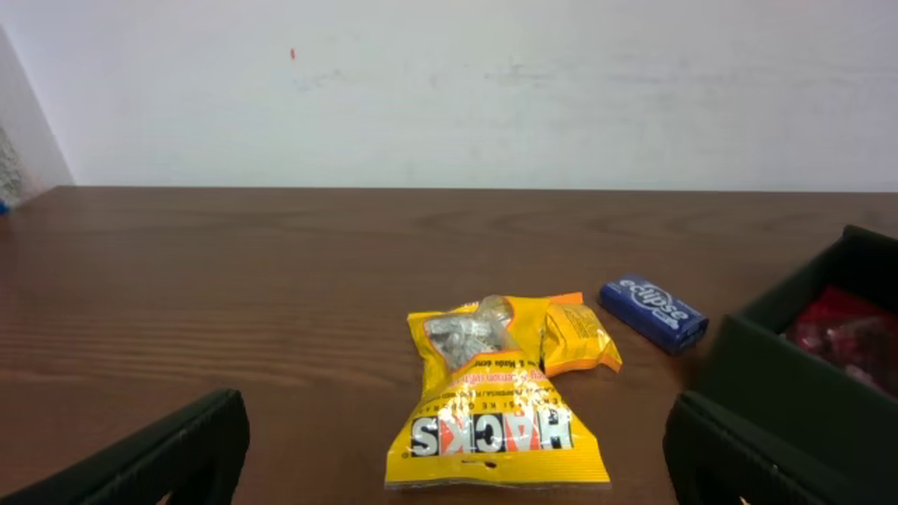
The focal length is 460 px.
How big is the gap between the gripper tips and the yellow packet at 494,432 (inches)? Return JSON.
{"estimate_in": 6.4}
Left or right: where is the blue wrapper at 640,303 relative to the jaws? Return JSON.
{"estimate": "right"}
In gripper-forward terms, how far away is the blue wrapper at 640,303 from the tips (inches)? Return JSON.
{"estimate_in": 9.2}
